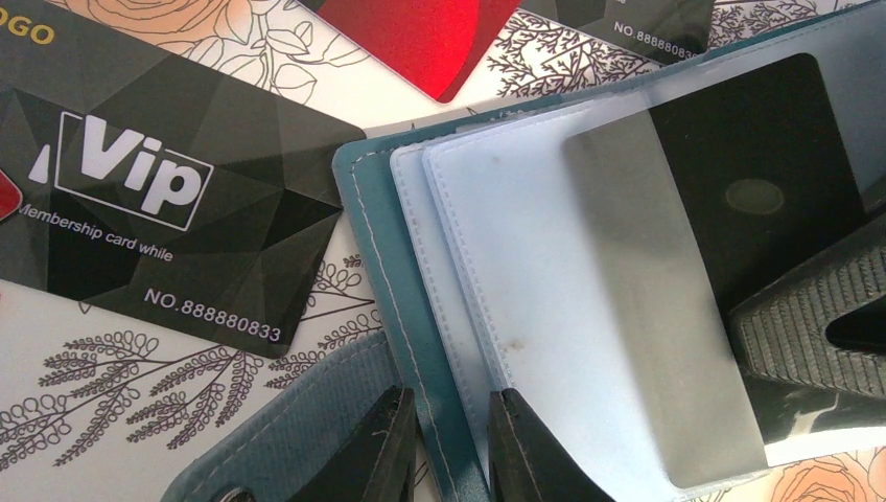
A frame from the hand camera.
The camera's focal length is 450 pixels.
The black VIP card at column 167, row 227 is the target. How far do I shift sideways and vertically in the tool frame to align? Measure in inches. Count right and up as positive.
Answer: [-2.3, 1.5]
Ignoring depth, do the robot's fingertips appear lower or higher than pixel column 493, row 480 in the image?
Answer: higher
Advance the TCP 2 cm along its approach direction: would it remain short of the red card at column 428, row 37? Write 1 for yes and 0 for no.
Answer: 1
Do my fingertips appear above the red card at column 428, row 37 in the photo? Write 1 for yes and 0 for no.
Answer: 0
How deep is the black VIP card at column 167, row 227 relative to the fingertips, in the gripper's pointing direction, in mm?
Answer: 12
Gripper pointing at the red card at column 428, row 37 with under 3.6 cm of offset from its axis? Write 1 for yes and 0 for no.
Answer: 0
